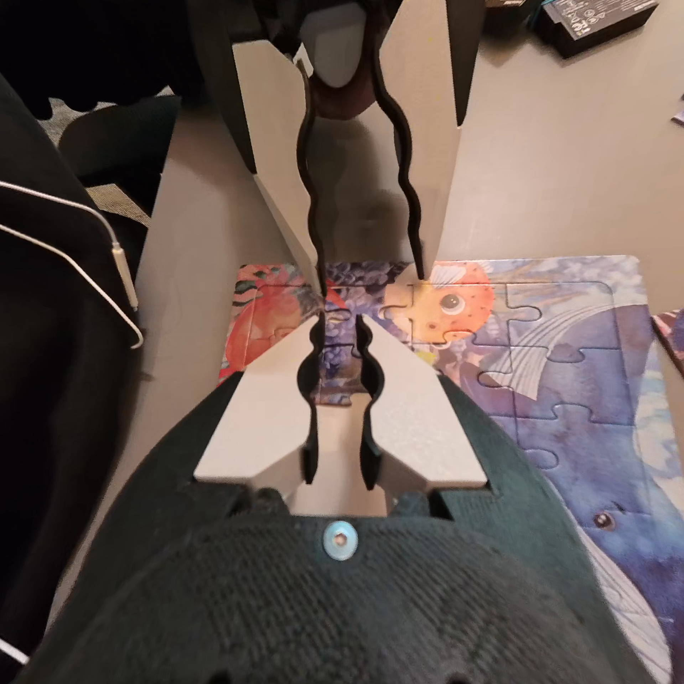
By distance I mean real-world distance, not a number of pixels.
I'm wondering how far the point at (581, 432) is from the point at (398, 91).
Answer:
16.0 cm
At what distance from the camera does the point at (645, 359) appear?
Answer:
13.1 cm
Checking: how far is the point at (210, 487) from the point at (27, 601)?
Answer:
18.1 cm
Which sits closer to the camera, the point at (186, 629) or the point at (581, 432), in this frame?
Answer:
the point at (186, 629)
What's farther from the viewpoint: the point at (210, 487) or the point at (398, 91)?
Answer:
the point at (398, 91)
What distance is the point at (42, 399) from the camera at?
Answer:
14.3 cm
